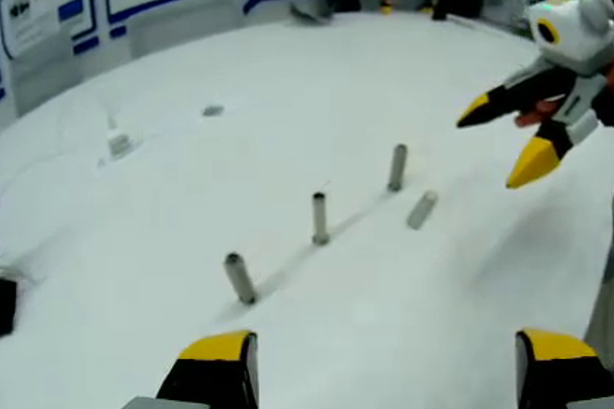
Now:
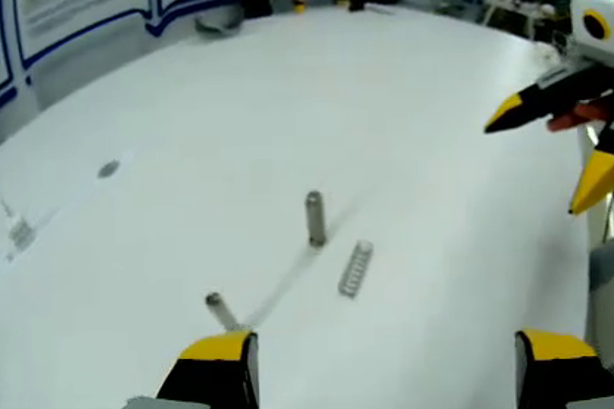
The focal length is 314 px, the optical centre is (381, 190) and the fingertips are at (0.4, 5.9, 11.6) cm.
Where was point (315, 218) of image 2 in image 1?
[400, 163]
